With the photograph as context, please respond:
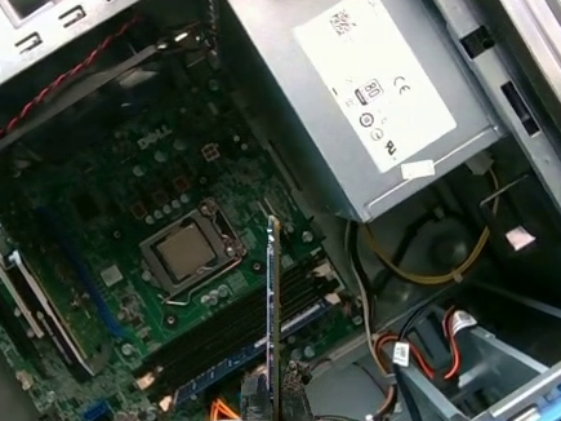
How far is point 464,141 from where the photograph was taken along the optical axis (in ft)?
0.807

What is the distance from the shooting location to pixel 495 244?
0.384 m

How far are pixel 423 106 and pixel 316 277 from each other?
0.551ft

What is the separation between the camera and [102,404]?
36.8 centimetres

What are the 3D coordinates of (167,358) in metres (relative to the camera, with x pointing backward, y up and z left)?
(-0.371, -0.108, 0.083)

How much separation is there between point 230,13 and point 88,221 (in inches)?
7.83

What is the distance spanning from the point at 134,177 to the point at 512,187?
24.8 cm

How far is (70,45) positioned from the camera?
0.217 m

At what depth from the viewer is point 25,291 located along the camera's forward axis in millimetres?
299

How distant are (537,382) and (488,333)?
0.249 feet

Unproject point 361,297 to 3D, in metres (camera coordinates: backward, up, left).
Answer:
(-0.388, -0.065, -0.060)

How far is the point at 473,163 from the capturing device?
31.7 centimetres

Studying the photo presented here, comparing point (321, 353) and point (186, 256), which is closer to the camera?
point (186, 256)

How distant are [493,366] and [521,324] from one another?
37 mm

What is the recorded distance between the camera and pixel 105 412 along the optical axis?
1.213 ft

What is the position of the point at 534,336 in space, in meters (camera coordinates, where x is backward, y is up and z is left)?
(-0.293, -0.069, -0.139)

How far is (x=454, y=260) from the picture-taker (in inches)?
16.01

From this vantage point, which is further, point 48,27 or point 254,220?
point 254,220

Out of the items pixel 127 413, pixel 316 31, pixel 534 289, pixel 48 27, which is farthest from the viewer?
pixel 127 413

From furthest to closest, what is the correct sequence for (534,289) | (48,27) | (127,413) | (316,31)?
(127,413)
(534,289)
(316,31)
(48,27)

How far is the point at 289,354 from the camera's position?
377 mm

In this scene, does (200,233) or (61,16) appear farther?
(200,233)

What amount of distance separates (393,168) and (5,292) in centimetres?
28.9
